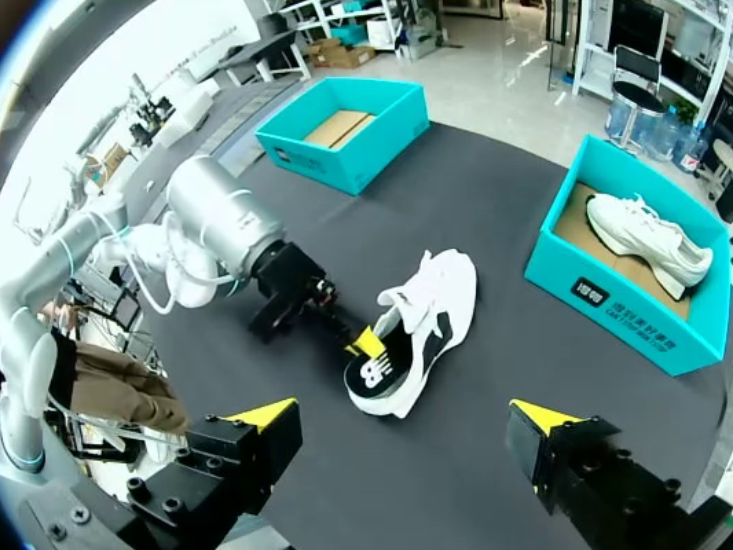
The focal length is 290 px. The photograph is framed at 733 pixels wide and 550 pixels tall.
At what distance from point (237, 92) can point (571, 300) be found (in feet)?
6.852

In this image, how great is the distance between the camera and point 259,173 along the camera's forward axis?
2.755 ft

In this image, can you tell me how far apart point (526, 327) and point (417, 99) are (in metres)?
0.569

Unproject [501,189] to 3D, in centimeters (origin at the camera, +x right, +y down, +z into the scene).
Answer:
(27.6, -18.7, 54.2)

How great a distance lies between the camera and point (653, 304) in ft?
0.774

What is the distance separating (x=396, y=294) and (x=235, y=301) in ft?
1.477

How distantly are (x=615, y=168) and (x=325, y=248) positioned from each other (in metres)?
0.630

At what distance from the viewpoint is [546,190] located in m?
0.509

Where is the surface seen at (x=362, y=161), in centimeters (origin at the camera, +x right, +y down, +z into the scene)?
(-1.4, -24.6, 59.5)

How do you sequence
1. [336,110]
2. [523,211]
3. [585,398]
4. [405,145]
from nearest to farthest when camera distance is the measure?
[585,398] < [523,211] < [405,145] < [336,110]

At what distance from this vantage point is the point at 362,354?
39.2 cm

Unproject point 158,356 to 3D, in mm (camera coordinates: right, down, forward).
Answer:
(-615, 215, 658)

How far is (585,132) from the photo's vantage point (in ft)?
4.938

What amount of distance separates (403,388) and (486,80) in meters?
2.794

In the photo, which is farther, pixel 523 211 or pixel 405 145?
pixel 405 145

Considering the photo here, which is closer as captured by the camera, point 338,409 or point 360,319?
point 338,409

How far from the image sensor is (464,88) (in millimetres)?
2061

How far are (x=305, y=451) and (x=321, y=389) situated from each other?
0.118 metres

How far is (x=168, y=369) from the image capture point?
0.624 metres

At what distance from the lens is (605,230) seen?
0.392 metres

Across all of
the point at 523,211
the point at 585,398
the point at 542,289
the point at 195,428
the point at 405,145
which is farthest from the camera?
the point at 405,145

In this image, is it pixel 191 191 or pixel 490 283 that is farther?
pixel 490 283

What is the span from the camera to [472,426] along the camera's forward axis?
1.217 ft
